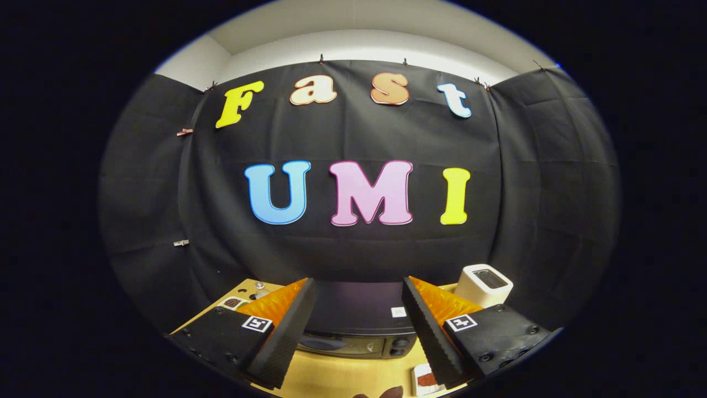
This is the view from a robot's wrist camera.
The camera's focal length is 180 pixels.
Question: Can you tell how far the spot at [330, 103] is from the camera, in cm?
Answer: Depth: 77.1 cm.

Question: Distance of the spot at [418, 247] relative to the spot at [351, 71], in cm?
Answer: Around 115.8 cm, point to point.

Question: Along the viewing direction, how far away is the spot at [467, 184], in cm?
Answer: Looks like 78.5 cm.

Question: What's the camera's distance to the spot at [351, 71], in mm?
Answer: About 766 mm from the camera.

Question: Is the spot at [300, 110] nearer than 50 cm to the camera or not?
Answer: no

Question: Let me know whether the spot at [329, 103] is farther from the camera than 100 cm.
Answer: no

